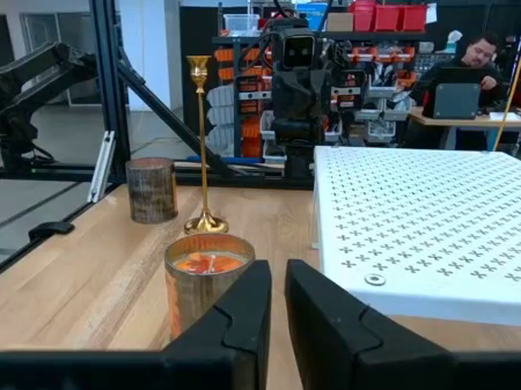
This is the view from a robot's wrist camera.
* **the candle can at (208, 258) depth from viewpoint:** 30.6 cm
* **the candle can at (208, 258) horizontal side vs hand:** left
